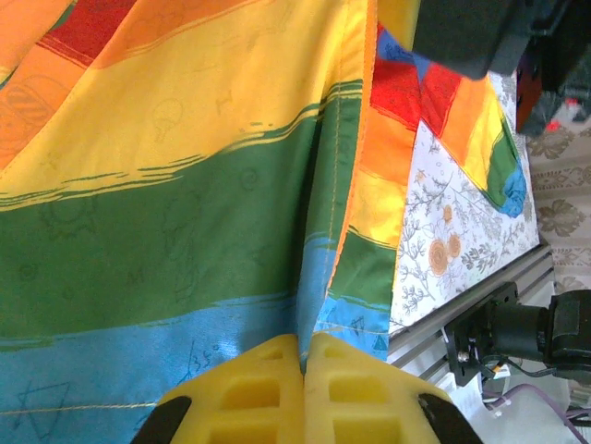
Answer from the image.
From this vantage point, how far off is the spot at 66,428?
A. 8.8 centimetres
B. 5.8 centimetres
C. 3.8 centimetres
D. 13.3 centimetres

D. 13.3 centimetres

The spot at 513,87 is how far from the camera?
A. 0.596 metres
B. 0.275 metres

A. 0.596 metres

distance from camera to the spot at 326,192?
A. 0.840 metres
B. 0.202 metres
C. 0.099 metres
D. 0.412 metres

C. 0.099 metres

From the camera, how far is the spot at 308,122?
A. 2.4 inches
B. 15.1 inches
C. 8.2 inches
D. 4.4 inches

D. 4.4 inches

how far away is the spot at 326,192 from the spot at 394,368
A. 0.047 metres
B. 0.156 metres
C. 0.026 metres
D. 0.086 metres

A. 0.047 metres

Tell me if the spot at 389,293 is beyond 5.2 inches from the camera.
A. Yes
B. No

A. Yes

